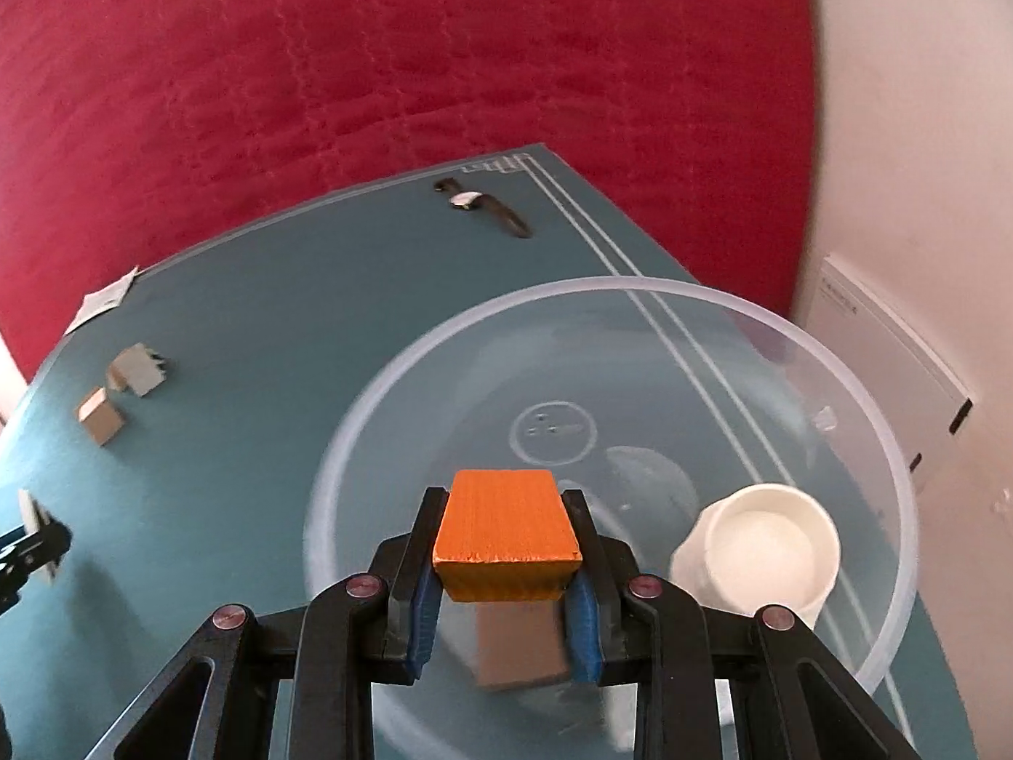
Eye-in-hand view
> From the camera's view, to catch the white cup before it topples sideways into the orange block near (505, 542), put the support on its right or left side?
left
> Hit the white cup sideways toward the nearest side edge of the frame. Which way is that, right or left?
right
